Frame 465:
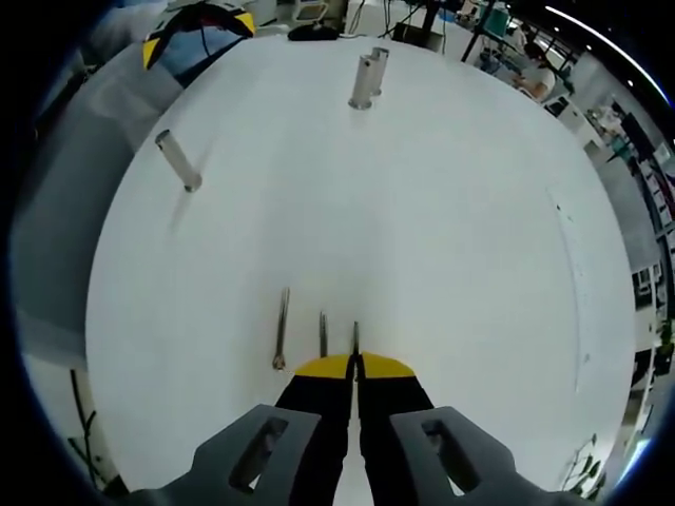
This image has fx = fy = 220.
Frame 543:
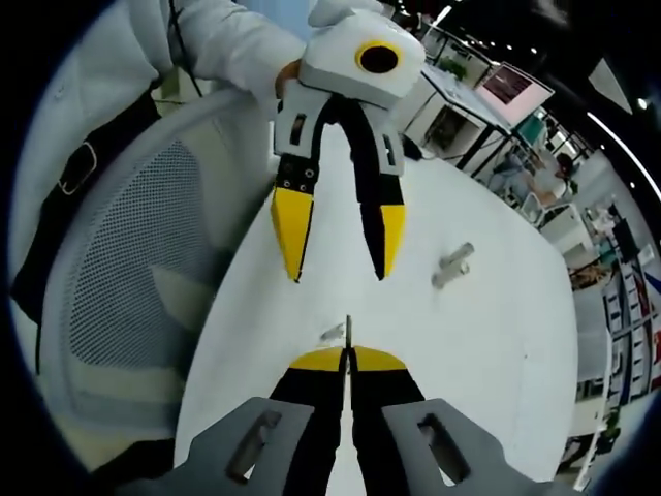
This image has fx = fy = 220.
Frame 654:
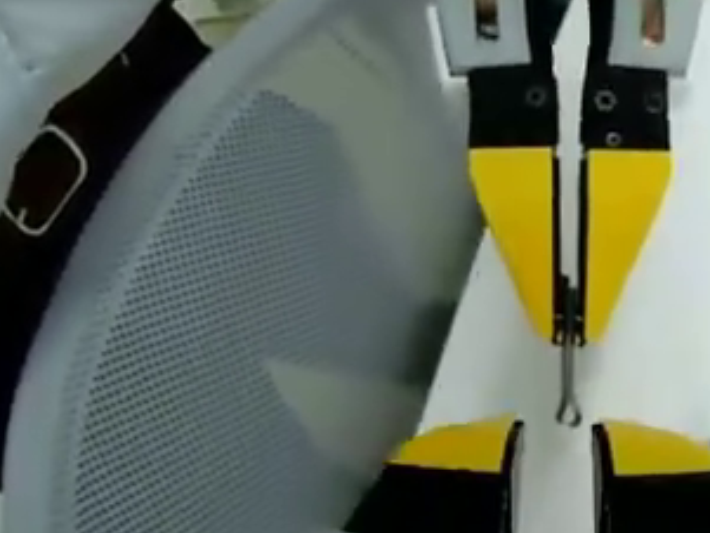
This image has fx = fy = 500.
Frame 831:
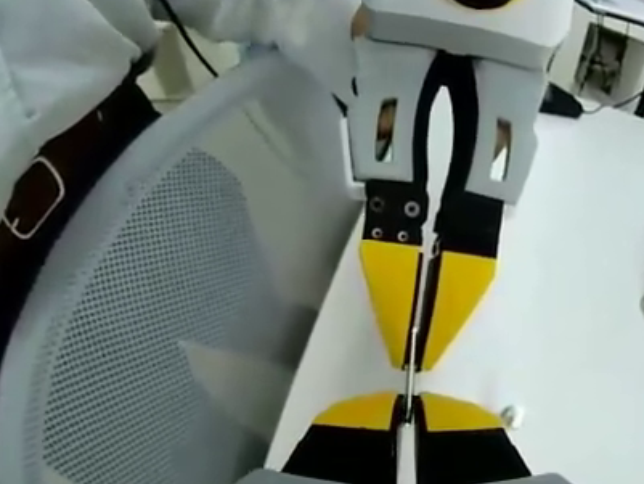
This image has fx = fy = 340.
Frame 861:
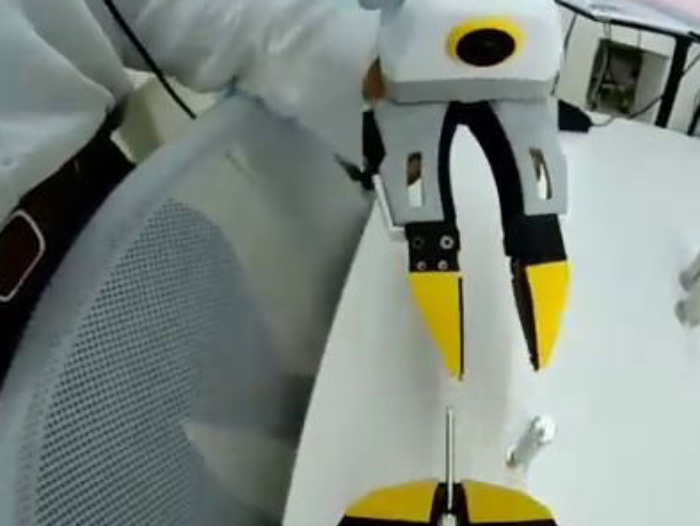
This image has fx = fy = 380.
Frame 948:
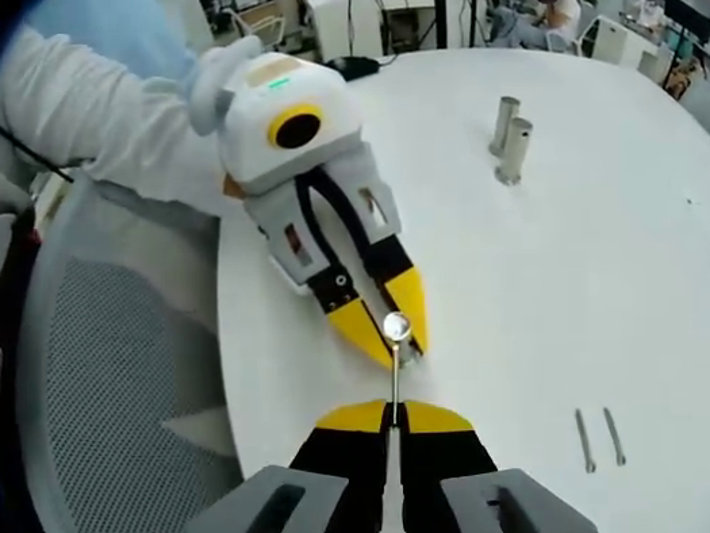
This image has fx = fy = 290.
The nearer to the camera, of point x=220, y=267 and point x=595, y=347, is point x=595, y=347.
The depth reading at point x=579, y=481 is 105 mm.
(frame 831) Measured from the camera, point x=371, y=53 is 121 mm away.
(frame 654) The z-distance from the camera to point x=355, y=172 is 294 mm.
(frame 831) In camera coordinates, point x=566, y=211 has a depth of 274 mm.
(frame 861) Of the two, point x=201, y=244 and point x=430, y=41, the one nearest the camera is point x=430, y=41.
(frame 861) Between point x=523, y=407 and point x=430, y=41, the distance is 211 mm.
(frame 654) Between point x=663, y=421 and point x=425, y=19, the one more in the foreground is point x=663, y=421.
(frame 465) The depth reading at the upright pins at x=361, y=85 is 185 mm.
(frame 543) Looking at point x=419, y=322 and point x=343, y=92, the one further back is point x=419, y=322.
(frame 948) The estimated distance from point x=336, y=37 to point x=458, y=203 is 1877 mm.
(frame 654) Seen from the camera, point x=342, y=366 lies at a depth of 299 mm.
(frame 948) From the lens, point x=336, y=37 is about 1419 mm away.
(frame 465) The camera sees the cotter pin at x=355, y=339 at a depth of 135 mm.
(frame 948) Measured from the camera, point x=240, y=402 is 185 mm away.
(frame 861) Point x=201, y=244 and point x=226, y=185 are 49 mm apart.
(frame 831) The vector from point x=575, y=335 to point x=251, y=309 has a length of 268 mm.
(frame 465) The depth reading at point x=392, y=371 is 87 mm.
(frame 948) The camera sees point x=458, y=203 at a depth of 234 mm.
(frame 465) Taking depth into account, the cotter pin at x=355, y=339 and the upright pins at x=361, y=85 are 238 mm apart.
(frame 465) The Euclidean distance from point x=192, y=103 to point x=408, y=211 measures 327 mm.
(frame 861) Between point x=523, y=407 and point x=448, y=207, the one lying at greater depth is point x=523, y=407.
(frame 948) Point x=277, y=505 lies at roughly 45 mm from the camera.
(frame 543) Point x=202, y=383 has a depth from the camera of 172 mm.
